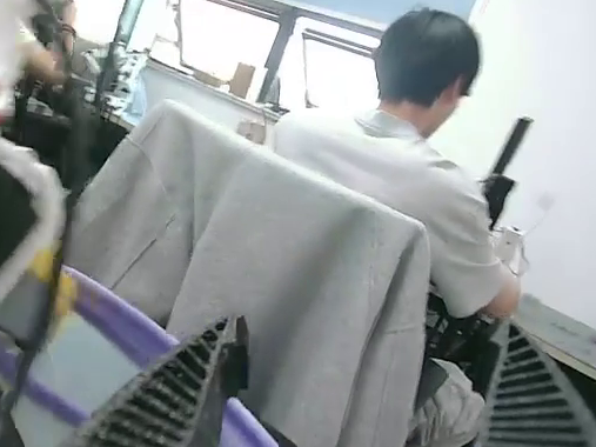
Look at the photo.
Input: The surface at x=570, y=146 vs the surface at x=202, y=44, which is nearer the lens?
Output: The nearer one is the surface at x=570, y=146.
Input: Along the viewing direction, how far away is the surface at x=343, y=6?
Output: 2.38 m or so.
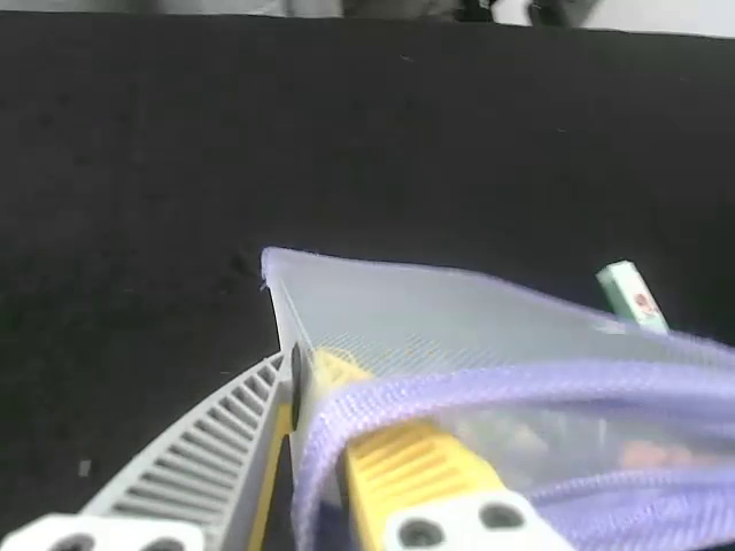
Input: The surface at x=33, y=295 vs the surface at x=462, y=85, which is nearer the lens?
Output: The nearer one is the surface at x=33, y=295.
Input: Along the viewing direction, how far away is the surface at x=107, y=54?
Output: 0.37 m or so.
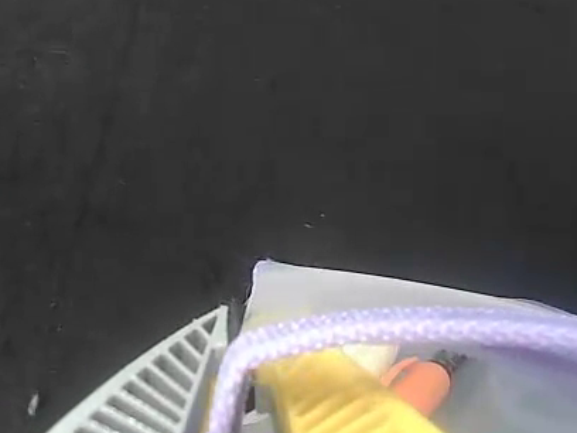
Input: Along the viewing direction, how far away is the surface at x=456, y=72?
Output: 0.28 m or so.
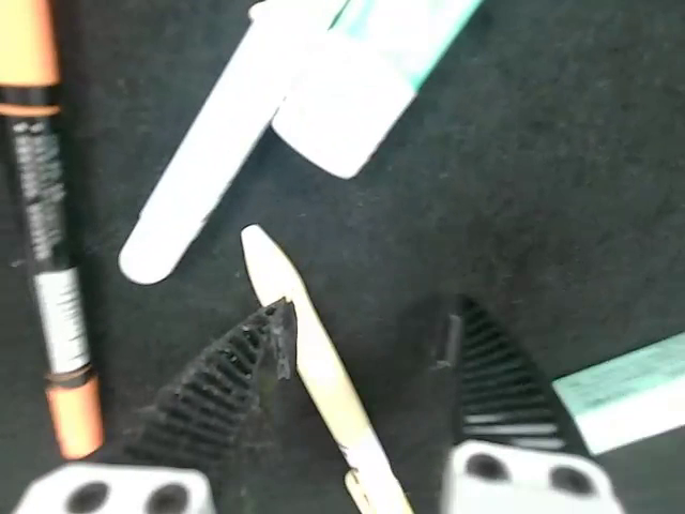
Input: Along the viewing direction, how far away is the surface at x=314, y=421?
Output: 0.15 m or so.
